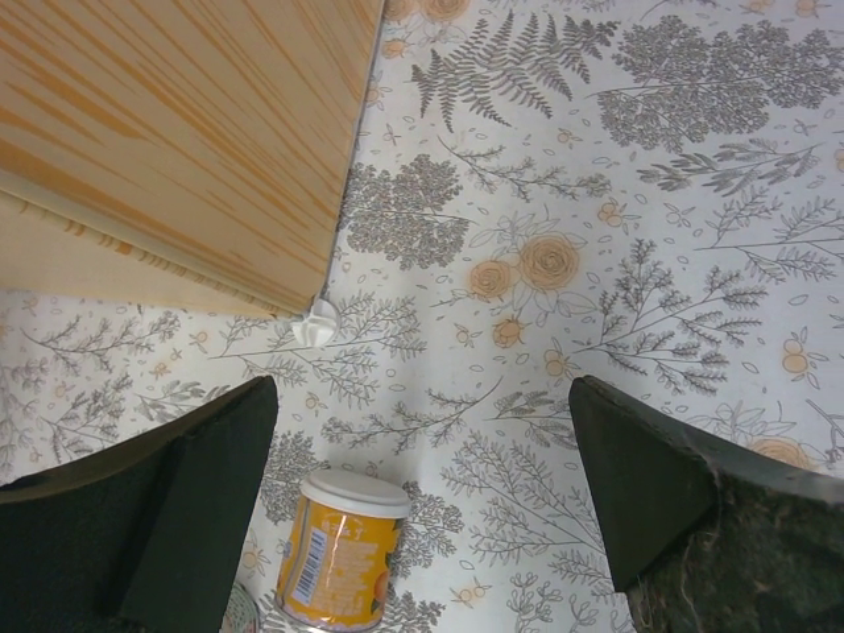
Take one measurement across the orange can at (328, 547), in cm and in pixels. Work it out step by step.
Physical size ≈ 5.8 cm
Opposite edges: (290, 538), (390, 563)
Size in pixels = √((390 - 290)² + (563 - 538)²) = 103 px
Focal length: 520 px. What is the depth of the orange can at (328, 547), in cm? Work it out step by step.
Depth = focal length · physical size / size in pixels = 520 · 5.8 / 103 = 29.3 cm
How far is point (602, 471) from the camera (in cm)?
12.4
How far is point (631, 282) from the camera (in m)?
0.334
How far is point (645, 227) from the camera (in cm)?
33.9
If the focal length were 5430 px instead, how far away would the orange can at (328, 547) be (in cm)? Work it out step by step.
Depth = focal length · physical size / size in pixels = 5430 · 5.8 / 103 = 305.8 cm
